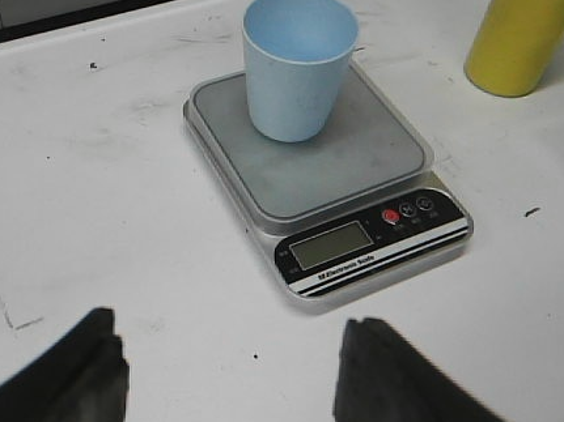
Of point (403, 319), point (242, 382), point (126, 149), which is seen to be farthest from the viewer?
point (126, 149)

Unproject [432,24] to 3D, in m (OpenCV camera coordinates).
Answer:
(0.144, -0.180, 0.629)

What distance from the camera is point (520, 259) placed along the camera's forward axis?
1.517 feet

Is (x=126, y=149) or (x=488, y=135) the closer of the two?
(x=126, y=149)

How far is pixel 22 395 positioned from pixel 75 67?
19.80 inches

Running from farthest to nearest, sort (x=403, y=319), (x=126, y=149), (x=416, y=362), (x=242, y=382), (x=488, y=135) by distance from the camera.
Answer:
(x=488, y=135) > (x=126, y=149) > (x=403, y=319) > (x=242, y=382) > (x=416, y=362)

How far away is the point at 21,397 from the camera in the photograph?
0.082 m

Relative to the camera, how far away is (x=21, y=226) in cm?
43.8

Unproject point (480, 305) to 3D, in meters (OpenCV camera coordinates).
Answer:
(0.131, 0.062, 0.436)

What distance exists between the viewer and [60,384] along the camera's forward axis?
8.6cm

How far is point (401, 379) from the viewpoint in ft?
0.312

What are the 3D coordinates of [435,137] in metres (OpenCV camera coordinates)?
(0.124, -0.060, 0.532)

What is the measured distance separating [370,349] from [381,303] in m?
0.327

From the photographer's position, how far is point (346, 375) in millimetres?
119

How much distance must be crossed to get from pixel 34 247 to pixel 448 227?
0.282 meters

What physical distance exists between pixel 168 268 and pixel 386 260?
14.5 cm

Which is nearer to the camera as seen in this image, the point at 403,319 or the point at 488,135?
the point at 403,319

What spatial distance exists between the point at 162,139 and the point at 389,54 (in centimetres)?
23.0

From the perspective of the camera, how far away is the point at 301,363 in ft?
1.300

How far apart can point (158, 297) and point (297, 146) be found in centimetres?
14.4

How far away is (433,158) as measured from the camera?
0.467 metres

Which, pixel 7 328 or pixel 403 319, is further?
pixel 403 319

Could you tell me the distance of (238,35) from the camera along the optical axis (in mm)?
589
